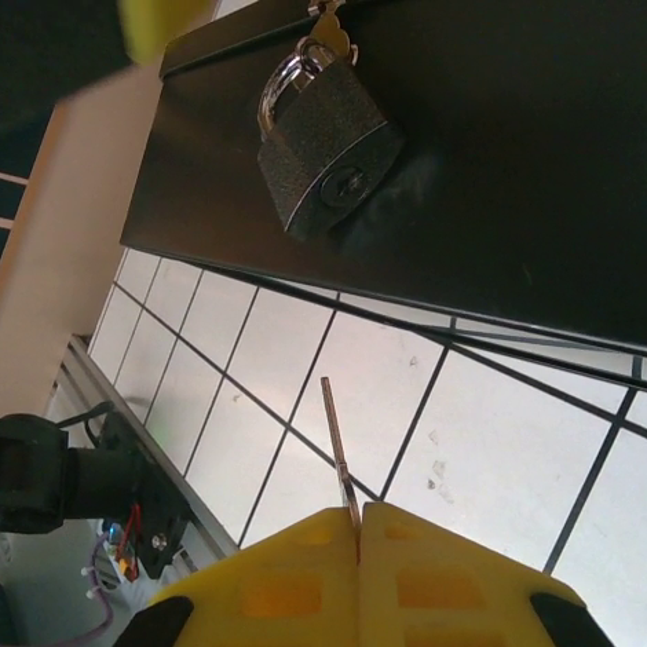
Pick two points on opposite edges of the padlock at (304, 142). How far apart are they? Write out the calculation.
Real span ≈ 3.0 cm
Opposite edges: (263, 173), (370, 94)
Span in pixels = √((370 − 263)² + (173 − 94)²) = 133 px
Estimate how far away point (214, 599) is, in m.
0.064
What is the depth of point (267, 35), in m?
0.164
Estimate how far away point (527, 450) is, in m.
0.263
